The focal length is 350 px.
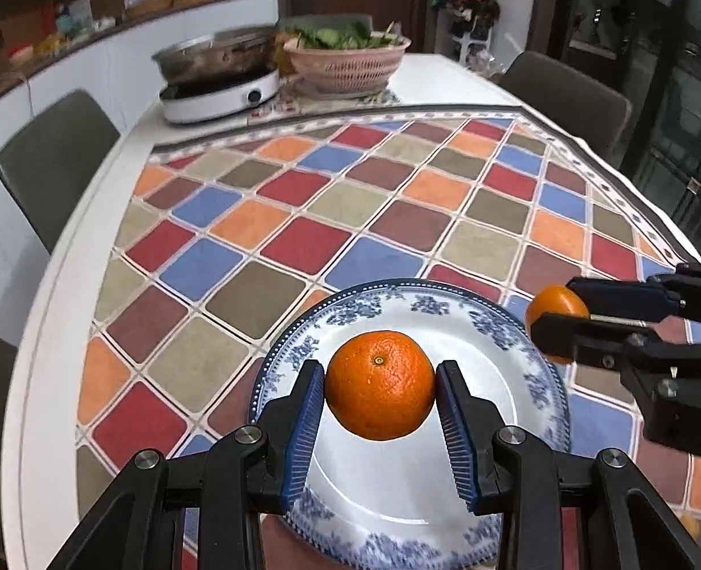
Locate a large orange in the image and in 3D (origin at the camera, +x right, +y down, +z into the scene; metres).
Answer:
(379,384), at (0.008, 0.030, 0.103)

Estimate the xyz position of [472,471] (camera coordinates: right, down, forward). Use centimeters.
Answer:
(2.7, 4.3, 6.9)

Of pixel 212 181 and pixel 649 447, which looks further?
pixel 212 181

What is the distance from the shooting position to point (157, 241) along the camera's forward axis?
13.87 inches

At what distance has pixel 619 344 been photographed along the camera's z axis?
0.311ft

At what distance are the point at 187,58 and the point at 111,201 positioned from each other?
0.29 metres

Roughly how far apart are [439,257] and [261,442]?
275mm

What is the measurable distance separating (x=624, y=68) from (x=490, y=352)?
1.61 meters

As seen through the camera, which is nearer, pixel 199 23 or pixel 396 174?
pixel 396 174

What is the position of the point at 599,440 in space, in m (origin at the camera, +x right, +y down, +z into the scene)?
(0.182, 0.118, 0.194)

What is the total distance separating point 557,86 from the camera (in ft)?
1.96

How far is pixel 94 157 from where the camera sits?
60.6 centimetres

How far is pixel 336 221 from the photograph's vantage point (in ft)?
1.18

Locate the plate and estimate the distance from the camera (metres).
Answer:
[521,349], 0.240 metres

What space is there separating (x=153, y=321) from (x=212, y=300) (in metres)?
0.06

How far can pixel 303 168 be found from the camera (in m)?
0.43

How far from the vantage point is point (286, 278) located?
1.015ft

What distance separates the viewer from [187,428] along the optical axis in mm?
219

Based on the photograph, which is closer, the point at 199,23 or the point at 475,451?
the point at 475,451
